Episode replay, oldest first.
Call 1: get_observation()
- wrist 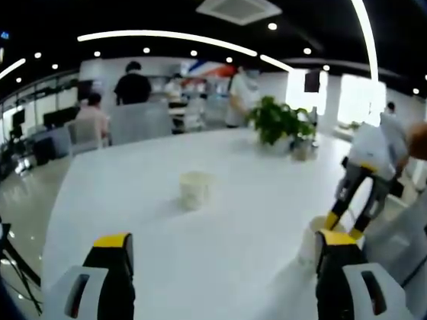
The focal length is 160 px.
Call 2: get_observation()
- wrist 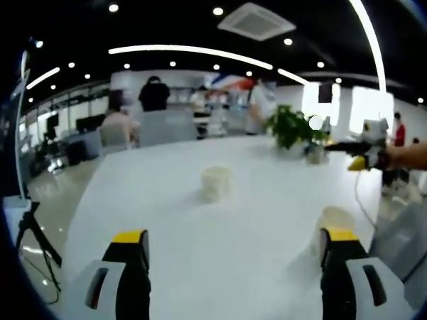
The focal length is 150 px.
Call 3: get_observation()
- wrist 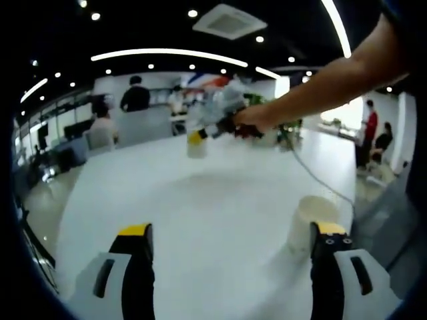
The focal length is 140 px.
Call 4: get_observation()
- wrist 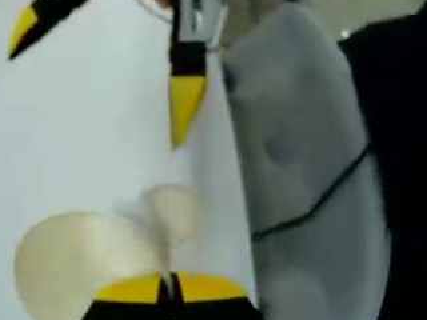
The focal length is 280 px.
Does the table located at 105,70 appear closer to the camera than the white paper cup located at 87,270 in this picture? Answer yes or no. No
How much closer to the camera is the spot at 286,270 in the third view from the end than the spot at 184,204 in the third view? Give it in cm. 15.2 cm
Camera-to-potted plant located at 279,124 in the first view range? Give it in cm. Roughly 74.0 cm
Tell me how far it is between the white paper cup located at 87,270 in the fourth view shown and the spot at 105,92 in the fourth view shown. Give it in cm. Roughly 34.0 cm
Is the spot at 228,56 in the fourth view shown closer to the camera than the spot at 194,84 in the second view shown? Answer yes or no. Yes
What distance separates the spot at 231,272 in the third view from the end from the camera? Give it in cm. Roughly 20.5 cm
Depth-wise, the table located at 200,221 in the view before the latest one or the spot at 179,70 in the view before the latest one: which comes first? The table located at 200,221 in the view before the latest one
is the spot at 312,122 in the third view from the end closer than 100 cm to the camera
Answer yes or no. Yes
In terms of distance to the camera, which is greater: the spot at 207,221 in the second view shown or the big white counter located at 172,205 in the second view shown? The big white counter located at 172,205 in the second view shown
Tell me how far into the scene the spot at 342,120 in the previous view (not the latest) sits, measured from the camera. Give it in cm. Roughly 350.8 cm
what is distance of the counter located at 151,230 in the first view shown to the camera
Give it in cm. Roughly 32.7 cm
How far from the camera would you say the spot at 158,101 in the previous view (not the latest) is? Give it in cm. Roughly 418.3 cm
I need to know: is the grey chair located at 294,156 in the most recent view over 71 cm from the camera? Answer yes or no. No
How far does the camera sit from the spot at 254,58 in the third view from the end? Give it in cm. Roughly 392.0 cm
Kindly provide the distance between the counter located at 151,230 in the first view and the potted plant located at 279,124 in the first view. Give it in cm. Roughly 70.8 cm
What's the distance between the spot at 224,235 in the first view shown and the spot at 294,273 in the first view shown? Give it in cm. Roughly 17.3 cm
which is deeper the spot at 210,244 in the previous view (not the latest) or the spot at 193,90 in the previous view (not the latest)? The spot at 193,90 in the previous view (not the latest)
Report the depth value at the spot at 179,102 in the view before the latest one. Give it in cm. Roughly 376.8 cm
